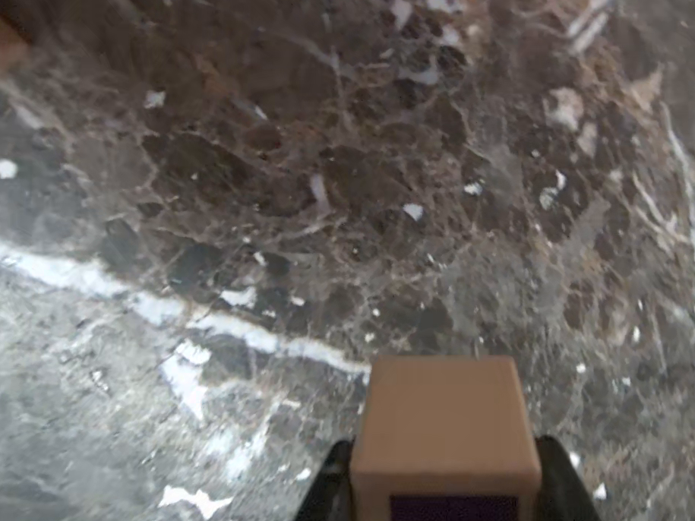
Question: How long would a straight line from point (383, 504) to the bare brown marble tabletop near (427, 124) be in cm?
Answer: Roughly 9.0 centimetres.

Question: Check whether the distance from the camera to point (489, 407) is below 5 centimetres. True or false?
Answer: false

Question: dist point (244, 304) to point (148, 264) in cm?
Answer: I'd say 2.5 centimetres.

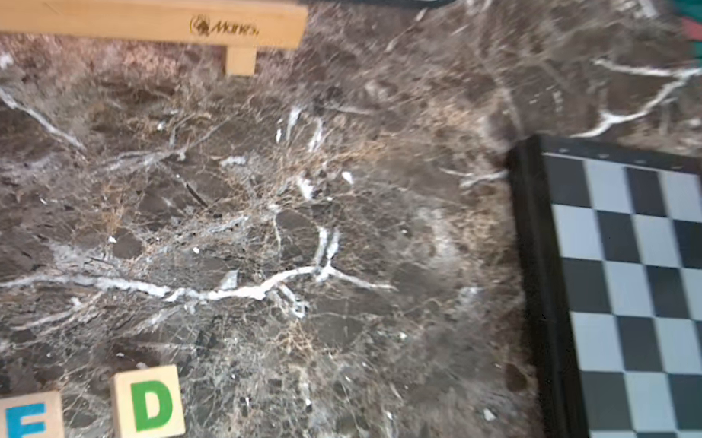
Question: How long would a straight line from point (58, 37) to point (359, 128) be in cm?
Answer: Roughly 19.2 centimetres.

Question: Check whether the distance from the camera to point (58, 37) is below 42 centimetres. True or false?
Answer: true

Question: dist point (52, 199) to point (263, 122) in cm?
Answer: I'd say 13.4 centimetres.

